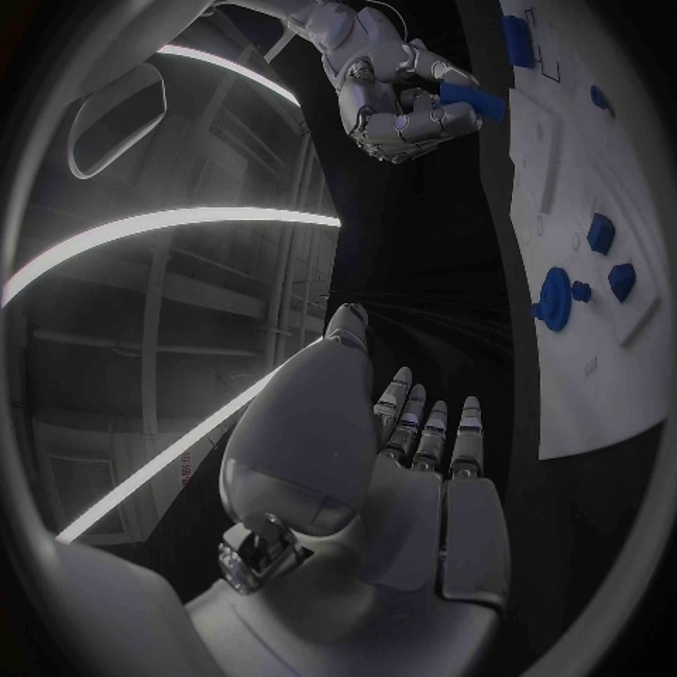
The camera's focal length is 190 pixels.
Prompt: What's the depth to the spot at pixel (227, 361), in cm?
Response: 201.1cm

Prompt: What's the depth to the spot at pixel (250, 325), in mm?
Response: 2144mm

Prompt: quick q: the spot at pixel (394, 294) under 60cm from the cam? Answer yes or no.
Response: no

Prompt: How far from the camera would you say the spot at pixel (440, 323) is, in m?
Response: 1.004m

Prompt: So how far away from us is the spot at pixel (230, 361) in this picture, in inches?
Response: 80.2in

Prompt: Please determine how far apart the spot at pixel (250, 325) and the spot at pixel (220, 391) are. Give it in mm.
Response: 735mm

